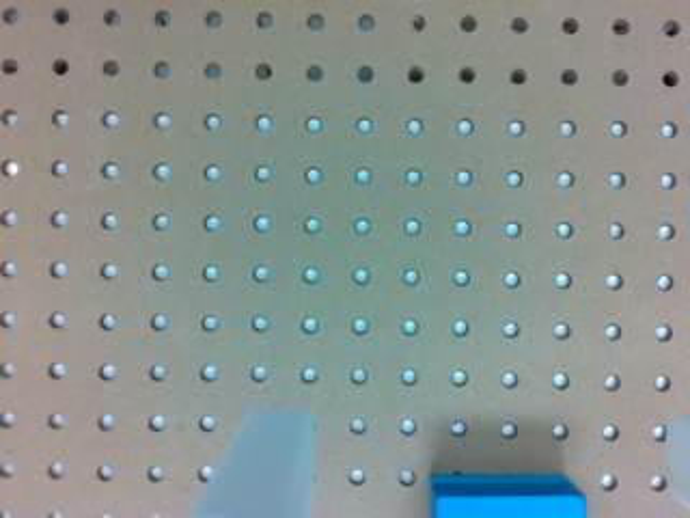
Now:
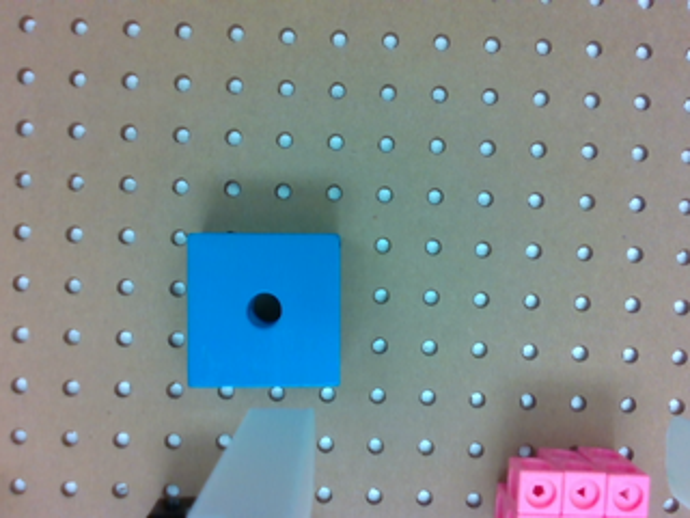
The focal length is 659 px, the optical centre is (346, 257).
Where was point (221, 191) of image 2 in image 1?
[448, 431]
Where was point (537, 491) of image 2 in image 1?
out of view
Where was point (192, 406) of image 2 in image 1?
out of view
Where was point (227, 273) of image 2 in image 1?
out of view
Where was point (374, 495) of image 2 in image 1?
out of view
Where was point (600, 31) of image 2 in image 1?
out of view
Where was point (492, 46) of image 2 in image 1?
out of view
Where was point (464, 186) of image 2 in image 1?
out of view
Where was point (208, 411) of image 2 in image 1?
out of view
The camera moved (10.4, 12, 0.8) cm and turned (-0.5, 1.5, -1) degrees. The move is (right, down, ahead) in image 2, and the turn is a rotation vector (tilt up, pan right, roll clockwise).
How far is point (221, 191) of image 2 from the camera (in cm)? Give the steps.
Match in image 1: (448, 431)
Lens distortion: small
Corrected for the turn = (448, 431) rotated by (0.5, -1.5, 1) degrees = (427, 426)
Shift in y = 426 - 191 = 235 px
Pixels from centre = 426 - 257 = 169 px
Depth = (focal length * move down - pixels from centre * move ahead) / shift = (659 * 12 - 169 * 0.8) / 235 = (7908 - 135.2) / 235 = 7772.8 / 235 = 33.1 cm
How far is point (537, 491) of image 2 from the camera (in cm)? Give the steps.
Match in image 1: out of view, so can't triangulate
Depth by eye: about 30.2 cm
